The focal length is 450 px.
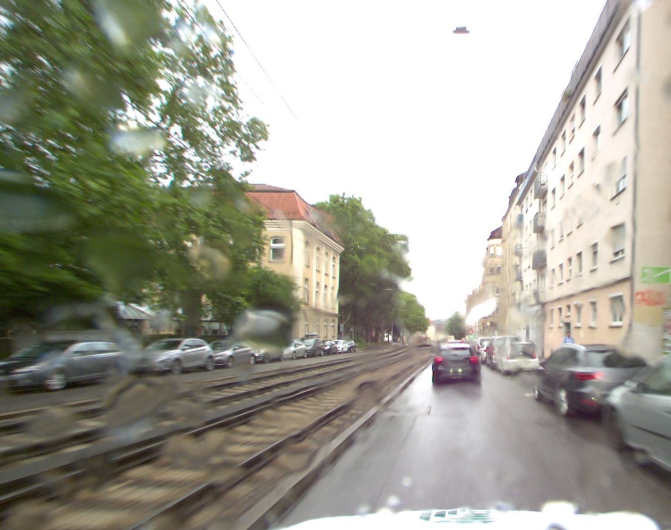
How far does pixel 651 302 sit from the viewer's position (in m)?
14.6

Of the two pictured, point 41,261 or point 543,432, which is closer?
point 543,432

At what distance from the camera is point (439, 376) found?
578 inches

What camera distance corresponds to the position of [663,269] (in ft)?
38.8

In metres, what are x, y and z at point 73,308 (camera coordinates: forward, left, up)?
(18.97, 8.88, -1.71)

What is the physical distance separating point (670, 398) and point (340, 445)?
410cm

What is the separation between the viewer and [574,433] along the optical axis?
7026 millimetres

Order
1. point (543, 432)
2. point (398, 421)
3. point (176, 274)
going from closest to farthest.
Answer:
point (543, 432) < point (398, 421) < point (176, 274)

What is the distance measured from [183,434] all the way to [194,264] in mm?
27997

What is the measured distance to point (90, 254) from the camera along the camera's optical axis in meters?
18.3

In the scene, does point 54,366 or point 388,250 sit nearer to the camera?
point 54,366

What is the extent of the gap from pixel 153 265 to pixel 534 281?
90.7ft

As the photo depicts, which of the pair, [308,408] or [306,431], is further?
[308,408]

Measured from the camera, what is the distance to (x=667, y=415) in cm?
367

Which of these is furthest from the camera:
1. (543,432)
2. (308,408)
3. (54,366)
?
(54,366)

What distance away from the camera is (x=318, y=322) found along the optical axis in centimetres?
5712

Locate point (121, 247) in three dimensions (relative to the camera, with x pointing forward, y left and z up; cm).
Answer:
(2042, 779, 46)

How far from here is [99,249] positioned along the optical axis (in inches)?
721

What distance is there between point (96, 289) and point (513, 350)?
49.9 feet

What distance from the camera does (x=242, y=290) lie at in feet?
109

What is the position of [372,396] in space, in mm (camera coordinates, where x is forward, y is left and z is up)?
(12211, -1014, -3519)

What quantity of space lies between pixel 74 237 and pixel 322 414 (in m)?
11.6

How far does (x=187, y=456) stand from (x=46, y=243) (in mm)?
11883
